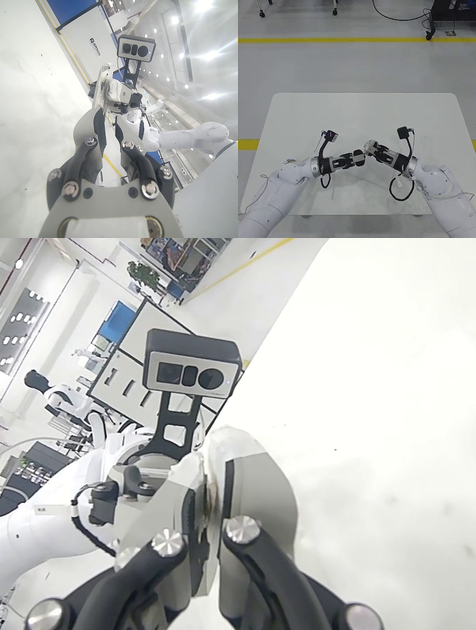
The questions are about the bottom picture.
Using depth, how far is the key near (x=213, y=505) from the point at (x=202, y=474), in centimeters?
approximately 1.2 centimeters
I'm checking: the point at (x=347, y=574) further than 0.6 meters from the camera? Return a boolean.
false
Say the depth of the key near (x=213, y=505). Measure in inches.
approximately 4.4 inches
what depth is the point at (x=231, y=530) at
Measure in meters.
approximately 0.084 meters
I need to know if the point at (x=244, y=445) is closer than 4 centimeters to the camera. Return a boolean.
false
